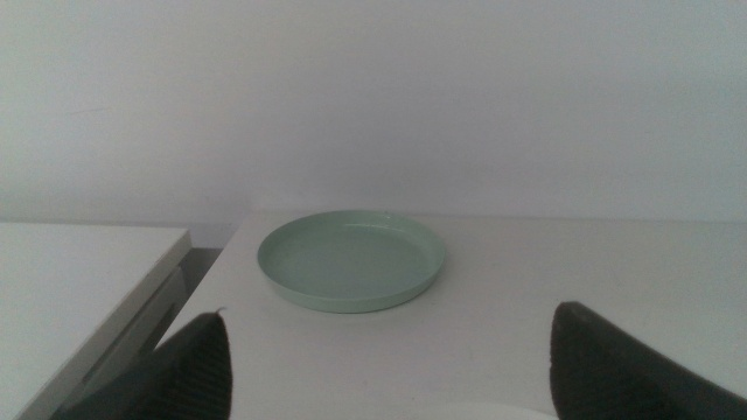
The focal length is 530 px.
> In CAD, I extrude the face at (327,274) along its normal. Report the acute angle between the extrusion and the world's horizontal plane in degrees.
89 degrees
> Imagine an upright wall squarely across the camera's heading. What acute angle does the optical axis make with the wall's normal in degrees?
24 degrees
